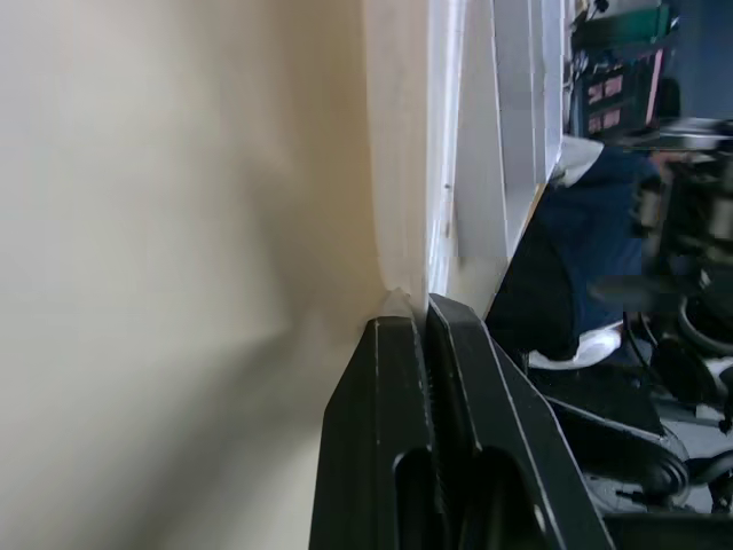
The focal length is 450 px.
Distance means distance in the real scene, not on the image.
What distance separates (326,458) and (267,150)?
0.055 metres

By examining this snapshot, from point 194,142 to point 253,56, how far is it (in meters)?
0.021

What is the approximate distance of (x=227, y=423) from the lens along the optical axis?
0.082m

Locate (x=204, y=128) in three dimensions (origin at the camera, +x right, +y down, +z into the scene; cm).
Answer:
(-2.7, -2.5, 7.5)

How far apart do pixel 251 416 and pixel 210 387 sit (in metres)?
0.012

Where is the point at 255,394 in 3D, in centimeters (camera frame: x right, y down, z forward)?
(-2.1, 2.3, 8.7)

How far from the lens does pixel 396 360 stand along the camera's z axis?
0.069 meters

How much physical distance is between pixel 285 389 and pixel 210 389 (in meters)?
0.019

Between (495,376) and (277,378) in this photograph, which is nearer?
(495,376)

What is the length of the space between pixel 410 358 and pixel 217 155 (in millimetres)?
47

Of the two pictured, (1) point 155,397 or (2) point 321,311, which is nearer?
(1) point 155,397

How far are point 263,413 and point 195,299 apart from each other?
0.029m

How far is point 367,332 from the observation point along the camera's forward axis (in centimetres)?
7.5

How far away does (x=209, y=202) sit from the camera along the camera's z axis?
0.076 meters

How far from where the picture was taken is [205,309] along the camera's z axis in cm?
7.6

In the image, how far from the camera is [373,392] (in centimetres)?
6.3

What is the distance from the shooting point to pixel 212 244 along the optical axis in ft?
0.251

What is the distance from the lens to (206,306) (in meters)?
0.077

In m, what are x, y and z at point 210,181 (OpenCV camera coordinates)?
(-0.026, -0.016, 0.076)

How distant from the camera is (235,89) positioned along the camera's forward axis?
0.079 m
